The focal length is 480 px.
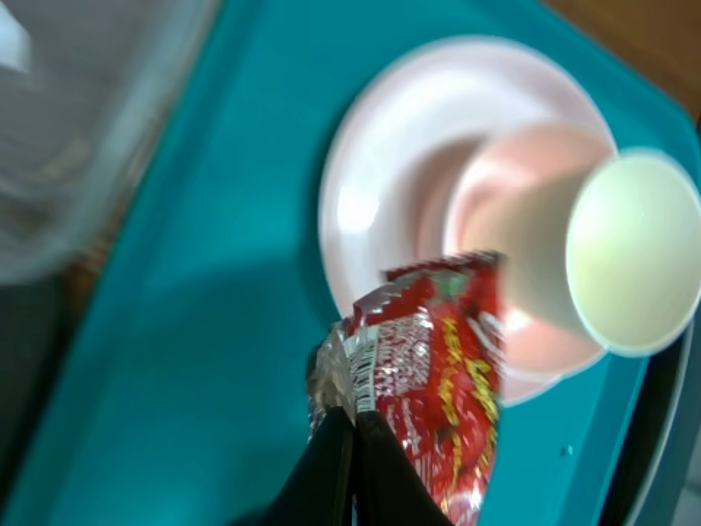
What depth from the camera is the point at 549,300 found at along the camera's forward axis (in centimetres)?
18.1

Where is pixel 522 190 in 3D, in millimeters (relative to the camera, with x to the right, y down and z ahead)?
(74, -31, 204)

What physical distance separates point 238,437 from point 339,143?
143 mm

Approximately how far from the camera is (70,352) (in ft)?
0.605

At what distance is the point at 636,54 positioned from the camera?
11.81 inches

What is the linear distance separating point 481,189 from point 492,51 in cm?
7.9

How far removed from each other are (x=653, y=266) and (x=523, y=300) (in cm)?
5.2

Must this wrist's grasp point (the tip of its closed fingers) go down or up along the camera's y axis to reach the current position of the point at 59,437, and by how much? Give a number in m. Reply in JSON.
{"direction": "down", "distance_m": 0.035}

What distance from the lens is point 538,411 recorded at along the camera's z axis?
0.279 metres

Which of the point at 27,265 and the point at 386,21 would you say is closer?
the point at 27,265

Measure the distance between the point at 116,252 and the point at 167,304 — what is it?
0.106ft

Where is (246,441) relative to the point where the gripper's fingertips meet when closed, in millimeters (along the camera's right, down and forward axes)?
(-49, 50, 127)

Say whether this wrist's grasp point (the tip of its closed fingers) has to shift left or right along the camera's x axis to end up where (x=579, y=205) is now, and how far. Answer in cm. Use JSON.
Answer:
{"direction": "right", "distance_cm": 8.0}

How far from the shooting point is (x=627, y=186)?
178 mm

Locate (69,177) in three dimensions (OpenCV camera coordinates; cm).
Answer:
(-11.3, -3.4, 19.2)

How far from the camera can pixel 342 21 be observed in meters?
0.231

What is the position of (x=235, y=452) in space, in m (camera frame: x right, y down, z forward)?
(-0.053, 0.088, 0.221)

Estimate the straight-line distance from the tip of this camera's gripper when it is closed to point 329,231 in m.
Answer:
0.130

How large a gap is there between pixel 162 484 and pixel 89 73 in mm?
178

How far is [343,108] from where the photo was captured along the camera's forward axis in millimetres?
233

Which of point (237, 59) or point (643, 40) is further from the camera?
point (643, 40)

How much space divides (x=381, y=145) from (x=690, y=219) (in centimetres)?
13.3

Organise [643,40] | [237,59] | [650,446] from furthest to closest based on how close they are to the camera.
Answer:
[643,40] > [650,446] > [237,59]

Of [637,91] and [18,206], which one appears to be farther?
[637,91]

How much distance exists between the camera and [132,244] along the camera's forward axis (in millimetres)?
194

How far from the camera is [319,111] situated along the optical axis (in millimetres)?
229

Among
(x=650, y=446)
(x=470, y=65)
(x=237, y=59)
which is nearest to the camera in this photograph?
(x=237, y=59)
